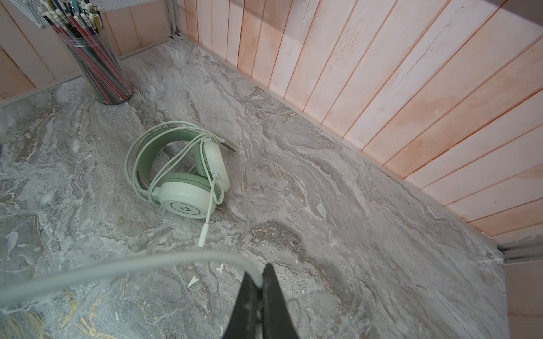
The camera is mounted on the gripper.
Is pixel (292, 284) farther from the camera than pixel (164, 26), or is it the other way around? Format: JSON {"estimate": "pixel (164, 26)"}
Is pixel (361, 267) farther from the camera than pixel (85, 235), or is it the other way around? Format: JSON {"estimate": "pixel (361, 267)"}
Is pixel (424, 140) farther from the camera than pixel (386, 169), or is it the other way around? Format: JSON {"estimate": "pixel (386, 169)"}
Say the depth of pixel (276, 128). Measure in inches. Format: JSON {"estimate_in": 21.0}
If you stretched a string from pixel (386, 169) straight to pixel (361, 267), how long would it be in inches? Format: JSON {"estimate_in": 11.9}
